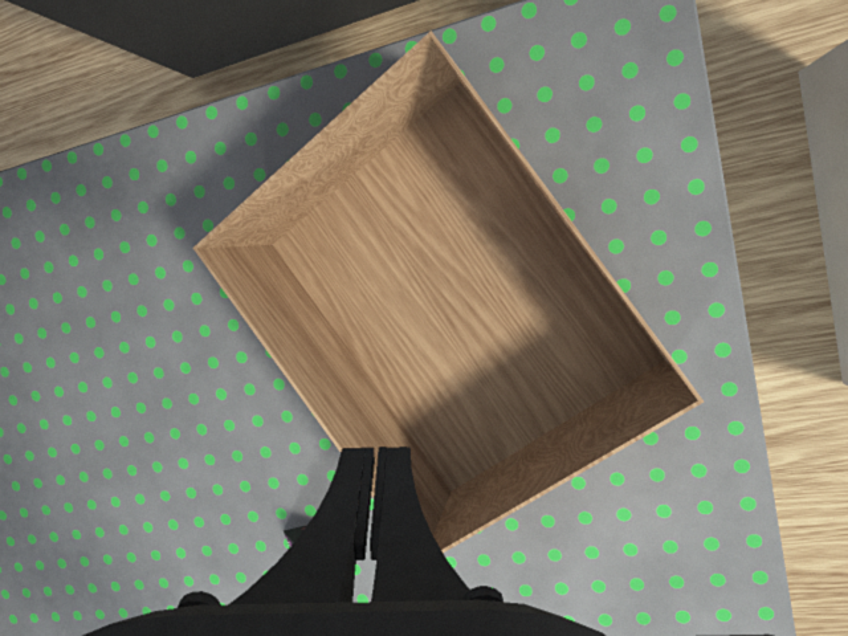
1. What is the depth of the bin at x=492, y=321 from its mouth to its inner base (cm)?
10.0
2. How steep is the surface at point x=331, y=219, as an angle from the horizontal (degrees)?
0
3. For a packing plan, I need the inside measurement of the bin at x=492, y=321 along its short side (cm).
19.4
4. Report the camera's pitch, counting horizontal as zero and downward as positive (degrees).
74
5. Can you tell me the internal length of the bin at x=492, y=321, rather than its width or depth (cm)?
24.8
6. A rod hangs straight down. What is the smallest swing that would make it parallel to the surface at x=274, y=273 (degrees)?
0
